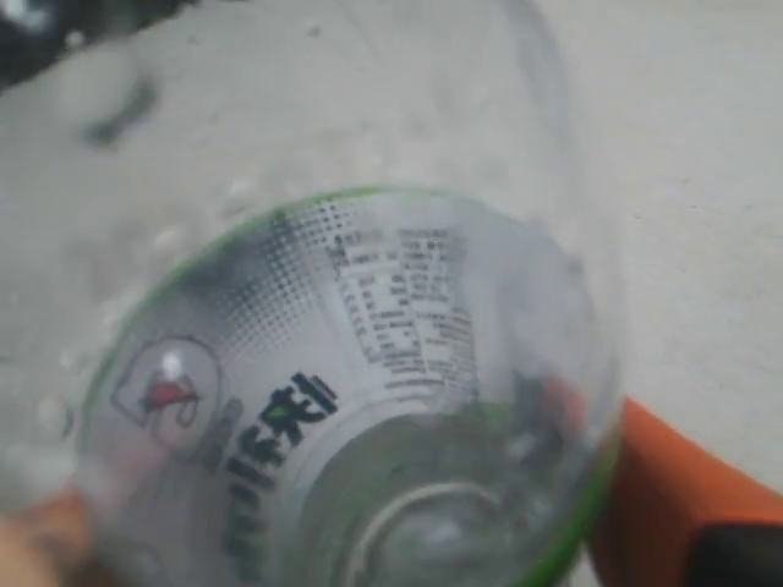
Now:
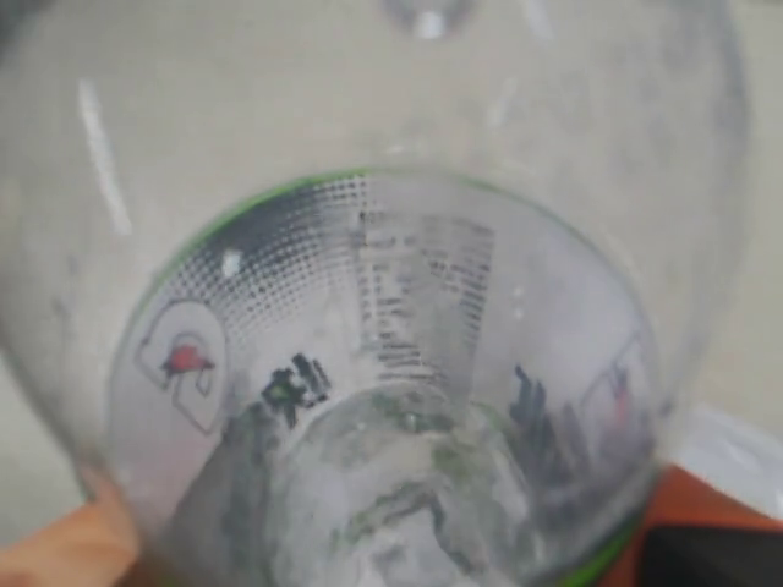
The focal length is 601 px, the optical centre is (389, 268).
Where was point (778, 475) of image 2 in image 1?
out of view
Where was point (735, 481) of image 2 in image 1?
out of view
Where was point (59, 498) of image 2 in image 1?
out of view
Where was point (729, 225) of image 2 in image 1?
out of view
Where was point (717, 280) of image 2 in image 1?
out of view
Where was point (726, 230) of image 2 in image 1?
out of view
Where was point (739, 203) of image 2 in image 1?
out of view
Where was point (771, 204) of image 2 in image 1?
out of view
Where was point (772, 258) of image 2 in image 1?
out of view
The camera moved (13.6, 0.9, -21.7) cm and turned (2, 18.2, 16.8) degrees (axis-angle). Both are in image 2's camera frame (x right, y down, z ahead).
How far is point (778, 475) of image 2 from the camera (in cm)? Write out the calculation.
Match in image 1: out of view, so can't triangulate
Depth by eye ≈ 32.4 cm
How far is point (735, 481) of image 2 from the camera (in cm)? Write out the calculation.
Match in image 1: out of view, so can't triangulate
Depth by eye ≈ 32.4 cm
